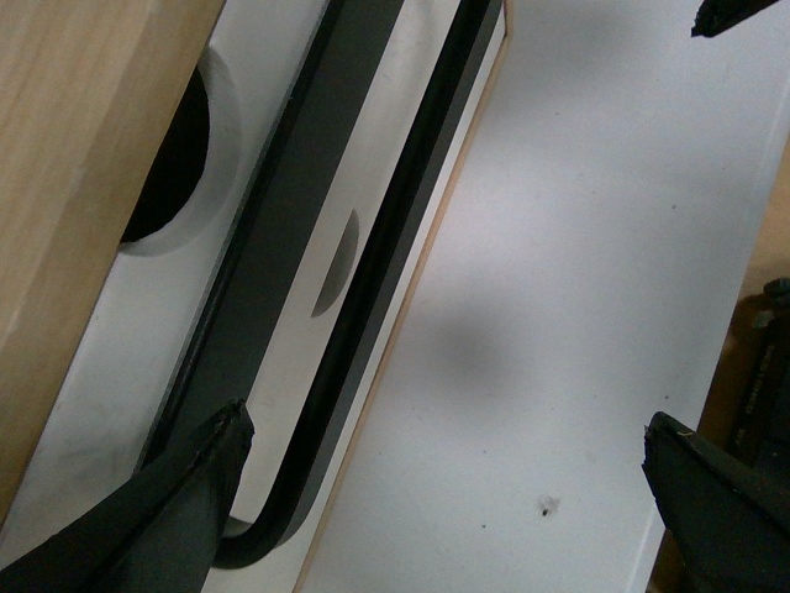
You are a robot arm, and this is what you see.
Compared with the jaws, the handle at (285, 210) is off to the left.
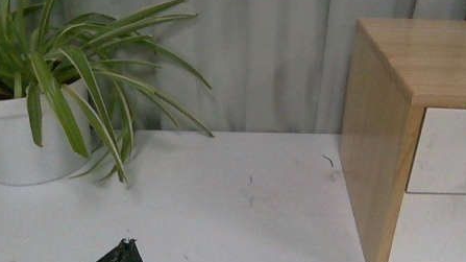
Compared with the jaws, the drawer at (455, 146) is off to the right.
